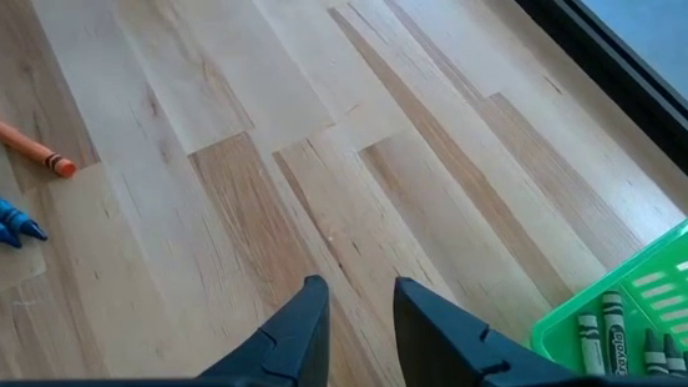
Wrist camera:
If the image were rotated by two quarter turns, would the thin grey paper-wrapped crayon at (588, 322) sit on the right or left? Left
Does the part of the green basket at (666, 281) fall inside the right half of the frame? Yes
